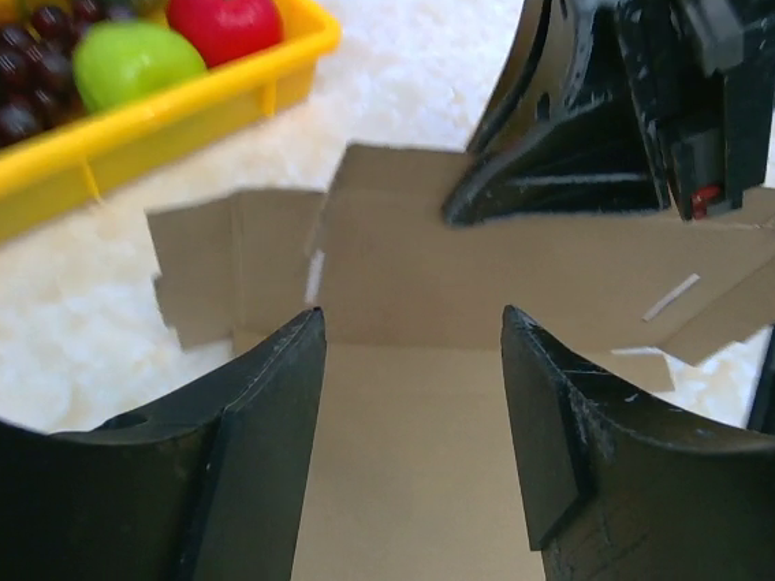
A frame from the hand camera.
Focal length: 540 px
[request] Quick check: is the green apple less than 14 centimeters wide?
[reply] yep
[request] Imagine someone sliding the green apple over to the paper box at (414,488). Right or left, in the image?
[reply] right
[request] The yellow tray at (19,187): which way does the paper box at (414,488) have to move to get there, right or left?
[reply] left
